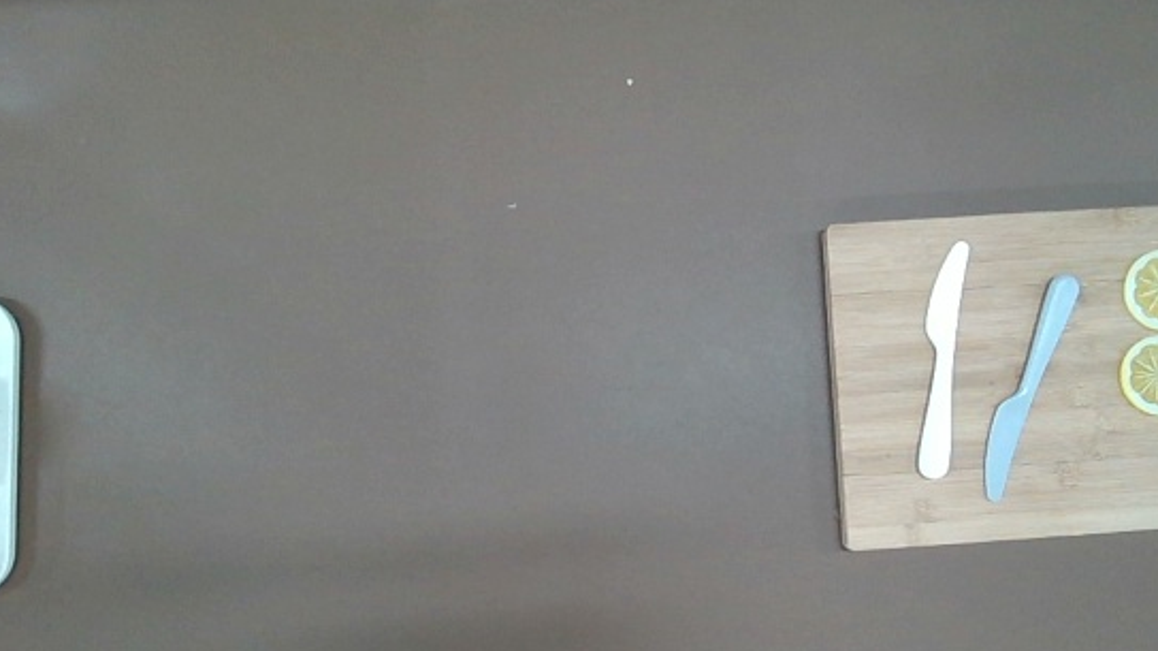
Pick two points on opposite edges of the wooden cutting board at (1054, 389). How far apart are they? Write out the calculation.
Physical size ≈ 23.5 cm
Opposite edges: (1043, 214), (1063, 533)
Size in pixels = √((1063 − 1043)² + (533 − 214)²) = 320 px
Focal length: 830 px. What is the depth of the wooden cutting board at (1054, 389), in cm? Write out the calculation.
Depth = focal length × physical size ÷ size in pixels = 830 × 23.5 ÷ 320 = 61.0 cm
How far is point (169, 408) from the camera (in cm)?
60.2
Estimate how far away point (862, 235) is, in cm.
59.9
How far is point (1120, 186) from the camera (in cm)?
61.5
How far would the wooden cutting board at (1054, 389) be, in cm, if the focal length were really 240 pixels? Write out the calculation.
Depth = focal length × physical size ÷ size in pixels = 240 × 23.5 ÷ 320 = 17.6 cm
